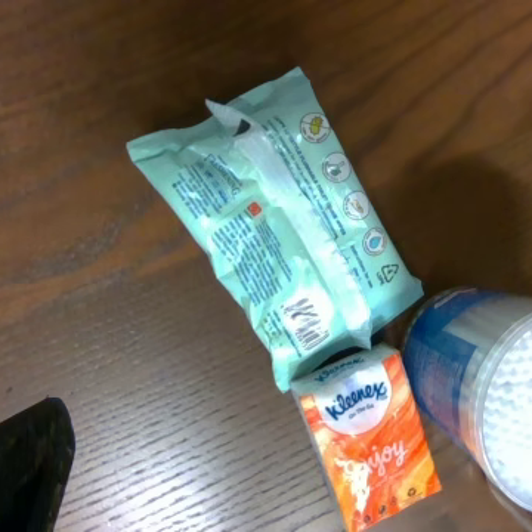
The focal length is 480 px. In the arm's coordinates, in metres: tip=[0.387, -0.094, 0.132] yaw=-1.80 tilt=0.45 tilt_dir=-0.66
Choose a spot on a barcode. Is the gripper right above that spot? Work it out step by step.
Barcode: at (305, 324)
Going straight down, the gripper lands at: (251, 335)
Gap right in the picture ≈ 0.025 m
Gap up in the picture ≈ 0.005 m
Picture right, in the arm's axes = (cos(yaw), sin(yaw)) = (cos(-1.80), sin(-1.80)) = (-0.227, -0.974)
Picture up, in the arm's axes = (-sin(yaw), cos(yaw)) = (0.974, -0.227)
Move = gap right × picture right + gap up × picture up = 0.025 × (-0.227, -0.974) + 0.005 × (0.974, -0.227) = (-0.001, -0.025) m
Target = tip + move = (0.387, -0.094) + (-0.001, -0.025) = (0.386, -0.119) m
Length of the move = √((-0.001)² + (-0.025)²) = 0.025 m
Lined up (within 0.02 m)? 0.025 ≥ 0.02, so no
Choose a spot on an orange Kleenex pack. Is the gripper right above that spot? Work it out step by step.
Orange Kleenex pack: at (355, 393)
Going straight down, the gripper lands at: (251, 335)
Gap right in the picture ≈ 0.045 m
Gap up in the picture ≈ -0.025 m
Picture right, in the arm's axes = (cos(yaw), sin(yaw)) = (cos(-1.80), sin(-1.80)) = (-0.227, -0.974)
Picture up, in the arm's axes = (-sin(yaw), cos(yaw)) = (0.974, -0.227)
Move = gap right × picture right + gap up × picture up = 0.045 × (-0.227, -0.974) + (-0.025) × (0.974, -0.227) = (-0.035, -0.038) m
Target = tip + move = (0.387, -0.094) + (-0.035, -0.038) = (0.352, -0.132) m
Length of the move = √((-0.035)² + (-0.038)²) = 0.052 m
Lined up (within 0.02 m)? 0.052 ≥ 0.02, so no
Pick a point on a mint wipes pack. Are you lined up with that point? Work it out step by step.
Mint wipes pack: at (249, 172)
Going straight down, the gripper lands at: (251, 335)
Gap right in the picture ≈ -0.002 m
Gap up in the picture ≈ 0.071 m
Picture right, in the arm's axes = (cos(yaw), sin(yaw)) = (cos(-1.80), sin(-1.80)) = (-0.227, -0.974)
Picture up, in the arm's axes = (-sin(yaw), cos(yaw)) = (0.974, -0.227)
Move = gap right × picture right + gap up × picture up = -0.002 × (-0.227, -0.974) + 0.071 × (0.974, -0.227) = (0.070, -0.014) m
Target = tip + move = (0.387, -0.094) + (0.070, -0.014) = (0.457, -0.108) m
Length of the move = √(0.070² + (-0.014)²) = 0.071 m
Lined up (within 0.02 m)? 0.071 ≥ 0.02, so no
